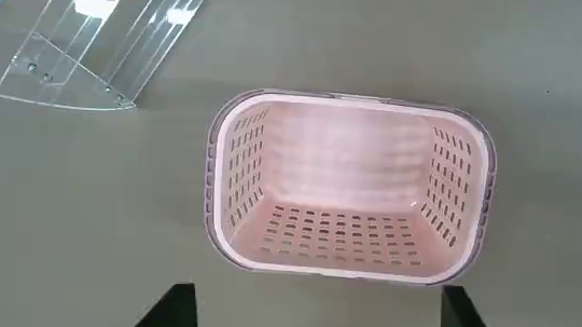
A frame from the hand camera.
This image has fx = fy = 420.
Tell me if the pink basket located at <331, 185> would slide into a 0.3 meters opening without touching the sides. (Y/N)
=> Y.
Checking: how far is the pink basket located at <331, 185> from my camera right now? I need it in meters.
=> 0.612 meters.
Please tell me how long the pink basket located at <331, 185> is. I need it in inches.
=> 11.7 inches.
